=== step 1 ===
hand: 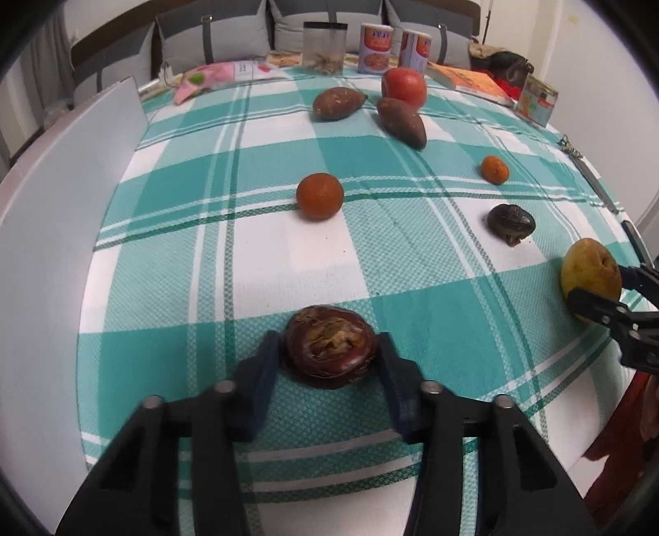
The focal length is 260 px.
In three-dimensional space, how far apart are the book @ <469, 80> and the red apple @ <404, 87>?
386 mm.

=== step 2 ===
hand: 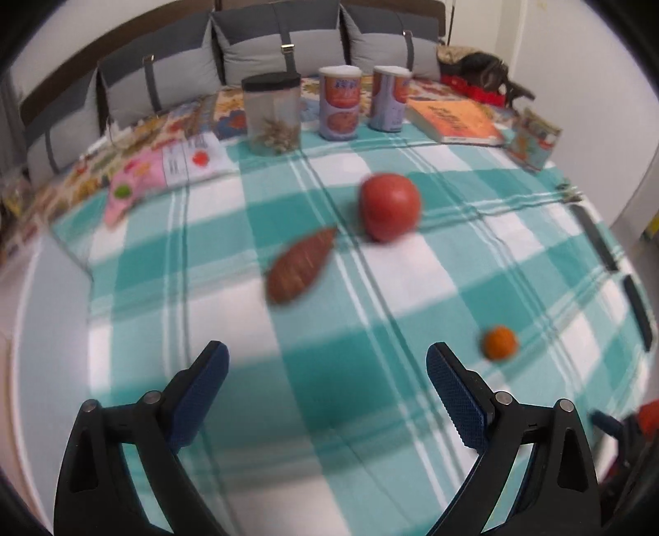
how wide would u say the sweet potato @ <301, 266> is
35 mm.

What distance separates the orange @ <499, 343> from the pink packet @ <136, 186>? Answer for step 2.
460 mm.

